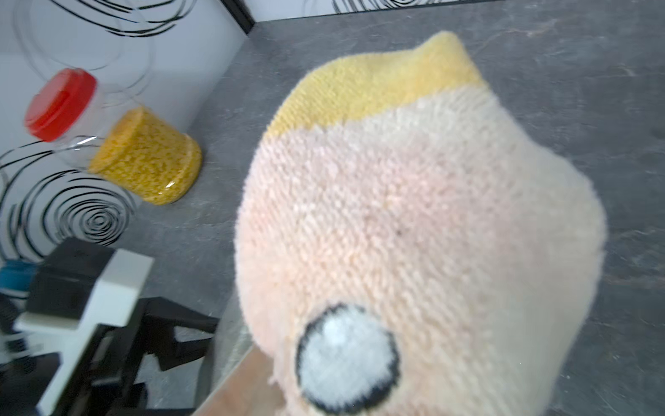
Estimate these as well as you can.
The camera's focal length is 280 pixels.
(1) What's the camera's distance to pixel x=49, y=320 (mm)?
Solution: Approx. 160 mm
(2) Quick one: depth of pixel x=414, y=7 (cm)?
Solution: Approx. 47.6 cm
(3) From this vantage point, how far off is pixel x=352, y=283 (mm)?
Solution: Approx. 56 mm
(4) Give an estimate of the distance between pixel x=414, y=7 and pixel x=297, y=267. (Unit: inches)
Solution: Approx. 21.7 in
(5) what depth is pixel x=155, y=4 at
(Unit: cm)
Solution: Approx. 60.3 cm
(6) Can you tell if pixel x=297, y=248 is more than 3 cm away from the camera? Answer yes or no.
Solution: Yes
